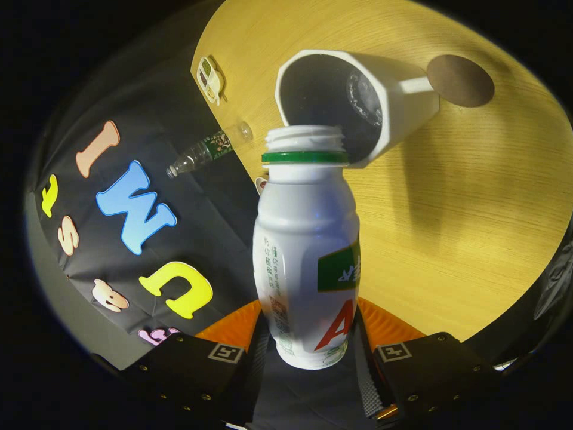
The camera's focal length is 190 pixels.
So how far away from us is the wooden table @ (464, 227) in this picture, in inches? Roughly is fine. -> 6 in
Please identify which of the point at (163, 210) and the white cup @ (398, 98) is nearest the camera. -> The white cup @ (398, 98)
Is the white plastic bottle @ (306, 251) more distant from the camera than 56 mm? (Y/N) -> Y
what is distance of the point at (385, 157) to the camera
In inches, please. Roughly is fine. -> 7 in
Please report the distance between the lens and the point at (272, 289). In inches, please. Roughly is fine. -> 3 in
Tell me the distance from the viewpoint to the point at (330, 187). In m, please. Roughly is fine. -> 0.08 m
